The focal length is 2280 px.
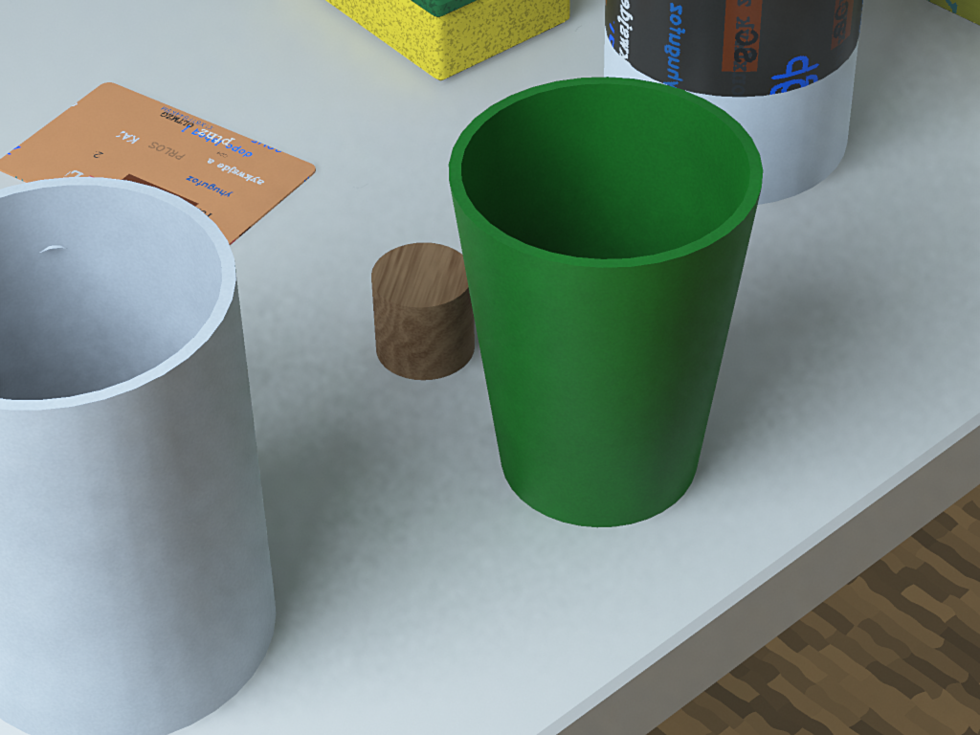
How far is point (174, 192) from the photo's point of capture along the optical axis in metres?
0.690

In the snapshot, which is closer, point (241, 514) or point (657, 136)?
point (241, 514)

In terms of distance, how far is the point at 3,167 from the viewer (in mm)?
701

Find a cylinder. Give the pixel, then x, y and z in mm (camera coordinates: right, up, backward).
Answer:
[422,311], at (-18, 15, -611)

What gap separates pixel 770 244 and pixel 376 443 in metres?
0.140

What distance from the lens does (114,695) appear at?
20.59 inches

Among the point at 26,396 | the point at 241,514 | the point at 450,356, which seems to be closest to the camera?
the point at 241,514

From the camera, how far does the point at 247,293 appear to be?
2.153ft

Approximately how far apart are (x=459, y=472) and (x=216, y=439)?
118 mm

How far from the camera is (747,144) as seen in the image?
0.545 m

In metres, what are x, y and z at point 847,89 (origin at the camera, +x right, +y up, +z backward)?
(0.107, 0.083, -0.679)

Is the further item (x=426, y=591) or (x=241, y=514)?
(x=426, y=591)

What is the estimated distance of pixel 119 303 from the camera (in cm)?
54.1

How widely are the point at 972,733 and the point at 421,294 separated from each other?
31.10 inches

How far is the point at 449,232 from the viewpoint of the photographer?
2.216 feet

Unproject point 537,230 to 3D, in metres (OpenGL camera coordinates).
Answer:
(0.012, 0.035, -0.584)

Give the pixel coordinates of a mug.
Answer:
(124, 465)

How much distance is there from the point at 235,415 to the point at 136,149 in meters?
0.227

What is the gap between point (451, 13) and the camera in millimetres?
718
